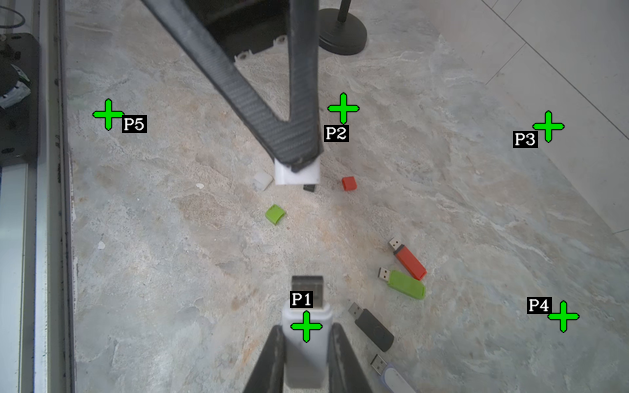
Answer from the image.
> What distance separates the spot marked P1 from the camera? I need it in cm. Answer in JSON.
{"estimate_cm": 8.3}
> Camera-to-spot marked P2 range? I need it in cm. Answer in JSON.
{"estimate_cm": 37.0}
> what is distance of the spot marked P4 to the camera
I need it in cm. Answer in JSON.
{"estimate_cm": 28.3}
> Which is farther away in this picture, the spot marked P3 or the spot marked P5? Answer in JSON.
{"estimate": "spot marked P3"}
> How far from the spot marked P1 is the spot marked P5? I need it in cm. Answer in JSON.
{"estimate_cm": 37.0}
